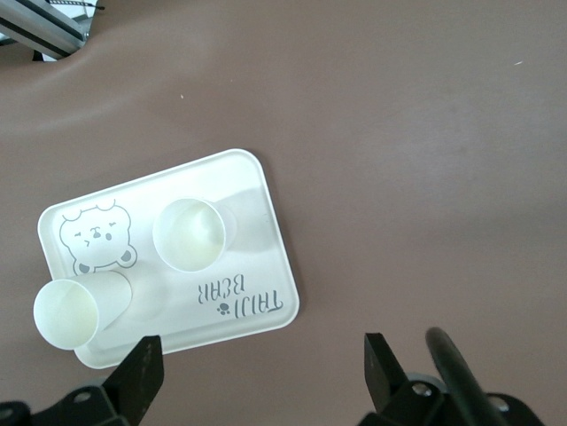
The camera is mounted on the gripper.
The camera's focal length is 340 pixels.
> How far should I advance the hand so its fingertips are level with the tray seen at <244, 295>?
25.4 cm.
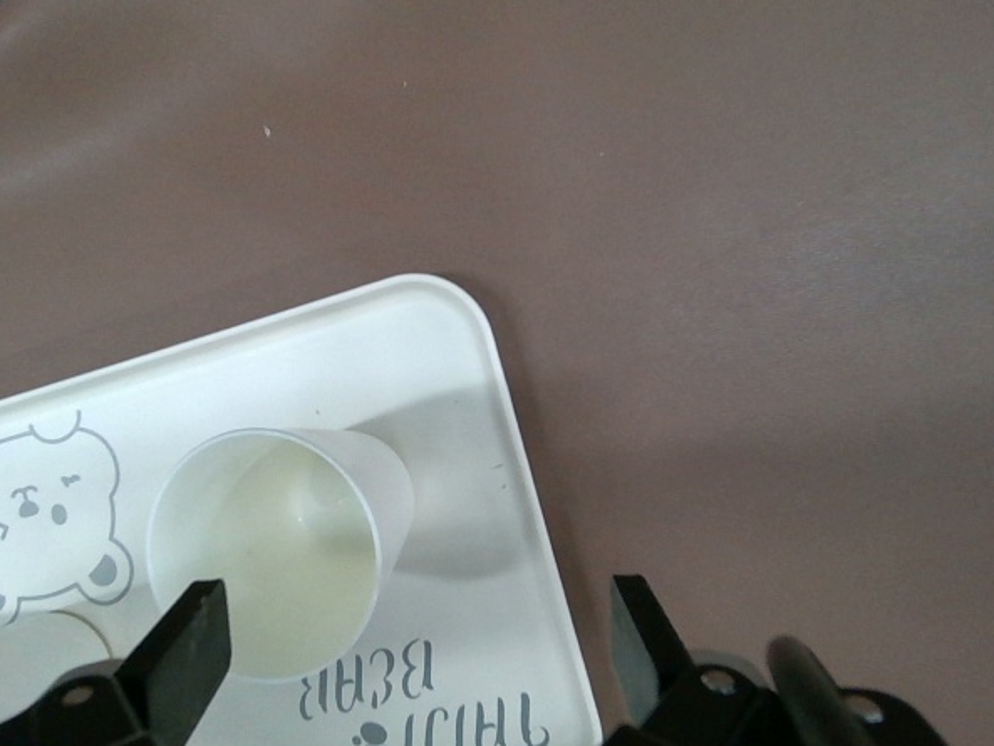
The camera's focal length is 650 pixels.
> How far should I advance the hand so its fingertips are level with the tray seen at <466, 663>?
9.4 cm.
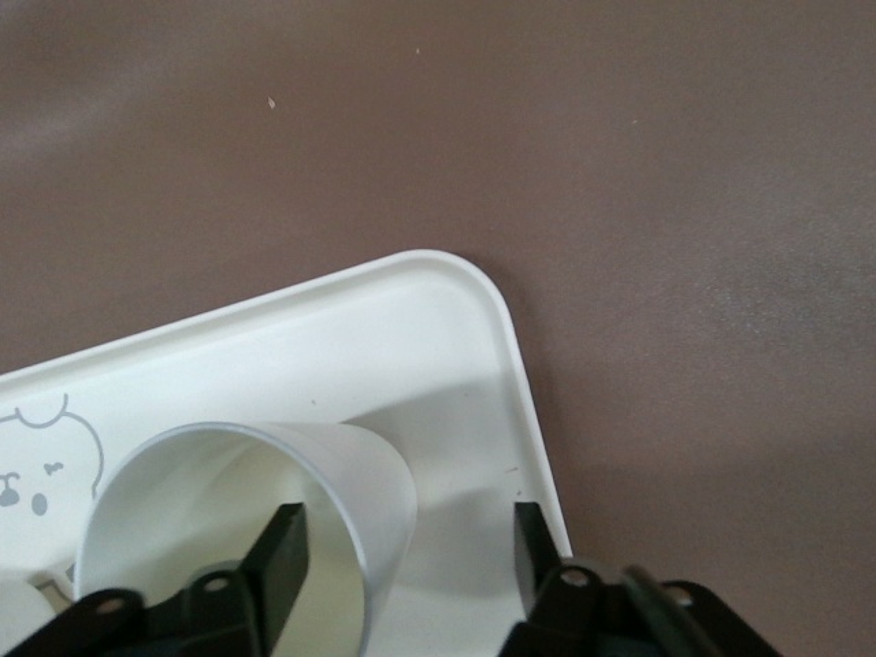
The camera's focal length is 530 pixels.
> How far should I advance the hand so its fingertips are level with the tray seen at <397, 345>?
4.4 cm.
